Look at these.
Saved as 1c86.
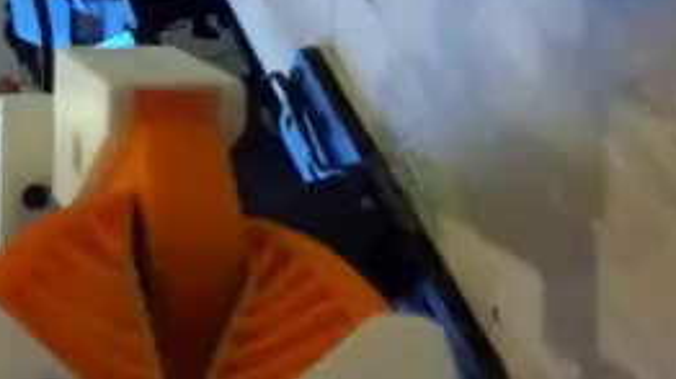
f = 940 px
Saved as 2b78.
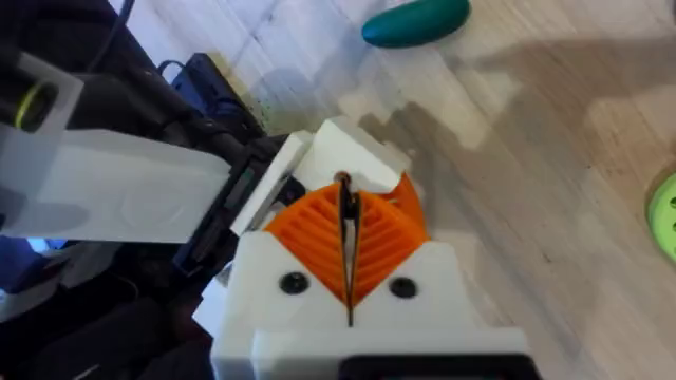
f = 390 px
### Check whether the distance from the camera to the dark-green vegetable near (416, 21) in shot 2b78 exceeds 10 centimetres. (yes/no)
Yes.

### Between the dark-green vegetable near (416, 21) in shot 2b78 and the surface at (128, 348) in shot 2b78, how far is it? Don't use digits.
One hundred fifty-one centimetres.

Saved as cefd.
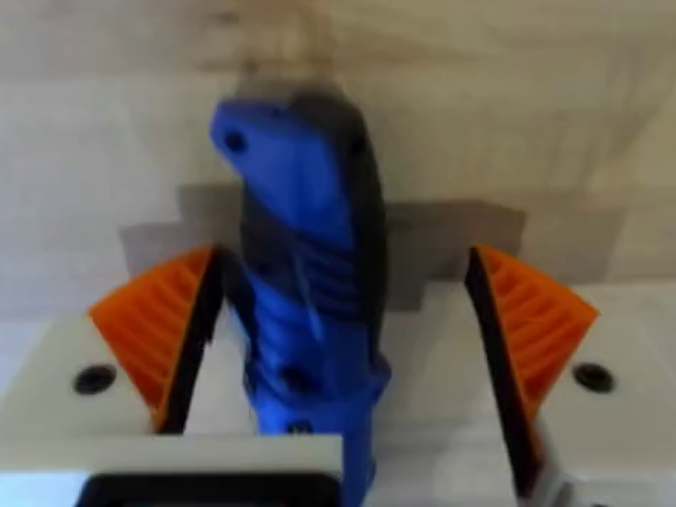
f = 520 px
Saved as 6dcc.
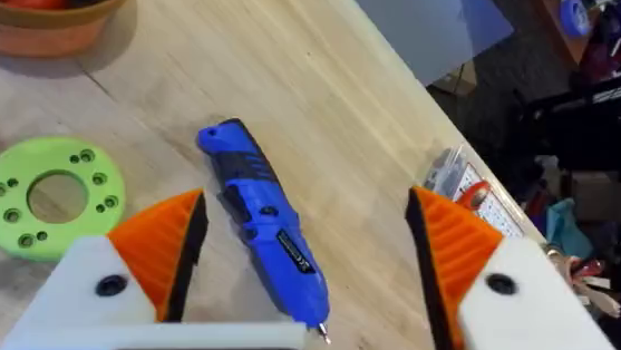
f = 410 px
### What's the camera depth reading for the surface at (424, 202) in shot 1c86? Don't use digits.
Forty-four centimetres.

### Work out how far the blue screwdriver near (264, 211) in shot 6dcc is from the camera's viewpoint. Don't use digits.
Thirty-five centimetres.

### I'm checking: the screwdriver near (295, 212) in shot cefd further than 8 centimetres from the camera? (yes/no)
Yes.

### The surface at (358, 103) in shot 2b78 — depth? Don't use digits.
Thirty-eight centimetres.

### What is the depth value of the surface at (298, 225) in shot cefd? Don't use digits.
Nineteen centimetres.

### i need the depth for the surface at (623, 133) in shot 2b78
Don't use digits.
Thirty centimetres.

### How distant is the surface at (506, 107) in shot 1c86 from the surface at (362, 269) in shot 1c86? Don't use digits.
Twelve centimetres.

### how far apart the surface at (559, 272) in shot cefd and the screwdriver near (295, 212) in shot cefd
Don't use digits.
Twelve centimetres.

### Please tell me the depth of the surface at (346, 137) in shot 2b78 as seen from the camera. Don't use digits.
Twenty-one centimetres.

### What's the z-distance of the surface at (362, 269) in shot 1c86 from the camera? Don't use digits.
Forty-five centimetres.

